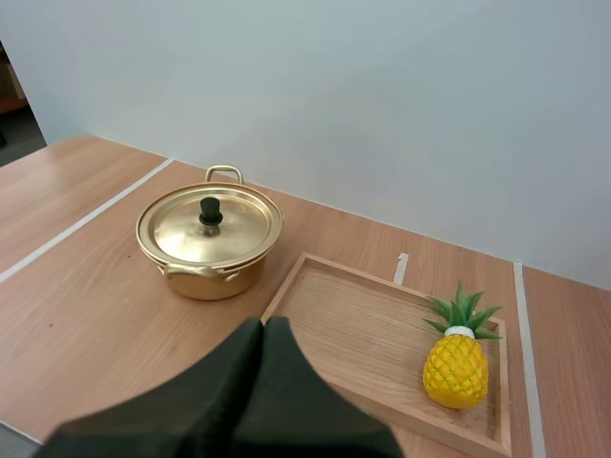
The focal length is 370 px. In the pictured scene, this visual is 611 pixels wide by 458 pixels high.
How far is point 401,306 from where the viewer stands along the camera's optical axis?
458 millimetres

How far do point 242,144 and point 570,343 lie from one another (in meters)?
0.542

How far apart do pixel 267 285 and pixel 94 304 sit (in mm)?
203

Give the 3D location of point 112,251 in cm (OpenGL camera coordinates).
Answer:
(-26.2, -2.5, -49.2)

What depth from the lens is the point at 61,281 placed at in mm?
445

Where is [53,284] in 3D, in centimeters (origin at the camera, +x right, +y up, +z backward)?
(-30.5, -6.3, -44.0)

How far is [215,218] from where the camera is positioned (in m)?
0.435

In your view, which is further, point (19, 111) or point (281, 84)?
point (19, 111)

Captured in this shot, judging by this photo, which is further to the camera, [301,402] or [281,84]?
[281,84]

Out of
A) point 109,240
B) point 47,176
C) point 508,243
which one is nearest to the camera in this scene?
point 109,240

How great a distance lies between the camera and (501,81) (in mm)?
426

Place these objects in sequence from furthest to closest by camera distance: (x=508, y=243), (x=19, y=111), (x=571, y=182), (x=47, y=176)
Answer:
(x=19, y=111)
(x=47, y=176)
(x=508, y=243)
(x=571, y=182)

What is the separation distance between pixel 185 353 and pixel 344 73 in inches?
15.48

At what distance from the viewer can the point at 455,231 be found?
564 mm

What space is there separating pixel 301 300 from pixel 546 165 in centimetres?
35.1

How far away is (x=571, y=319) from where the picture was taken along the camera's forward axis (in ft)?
1.578

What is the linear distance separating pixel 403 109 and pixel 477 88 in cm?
9.1

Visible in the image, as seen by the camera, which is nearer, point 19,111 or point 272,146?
point 272,146

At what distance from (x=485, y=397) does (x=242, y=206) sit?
351 millimetres

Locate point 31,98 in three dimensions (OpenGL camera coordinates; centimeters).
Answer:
(-55.1, 26.8, -73.2)

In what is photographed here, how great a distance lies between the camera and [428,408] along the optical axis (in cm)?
36.0

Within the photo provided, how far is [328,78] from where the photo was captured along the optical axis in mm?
497

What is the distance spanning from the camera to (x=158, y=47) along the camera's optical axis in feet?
1.839
